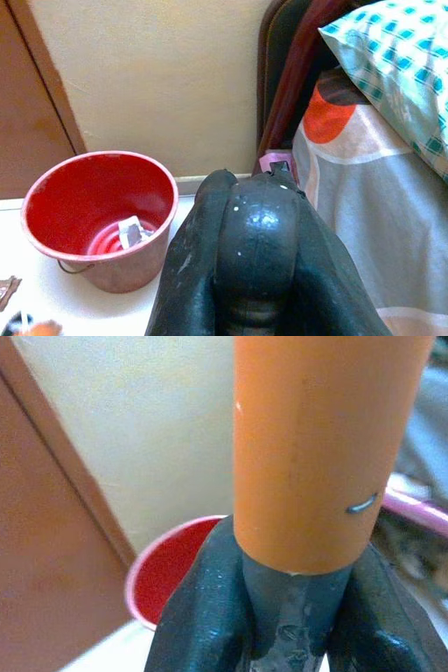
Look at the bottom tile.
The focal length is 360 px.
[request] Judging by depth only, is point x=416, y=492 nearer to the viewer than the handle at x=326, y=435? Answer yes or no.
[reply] No.
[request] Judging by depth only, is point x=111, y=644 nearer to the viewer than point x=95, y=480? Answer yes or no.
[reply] No.
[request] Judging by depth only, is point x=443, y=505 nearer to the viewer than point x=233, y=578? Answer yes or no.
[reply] No.
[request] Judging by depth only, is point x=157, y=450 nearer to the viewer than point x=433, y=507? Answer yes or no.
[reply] No.
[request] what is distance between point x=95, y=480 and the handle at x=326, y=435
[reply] 71.1 cm.
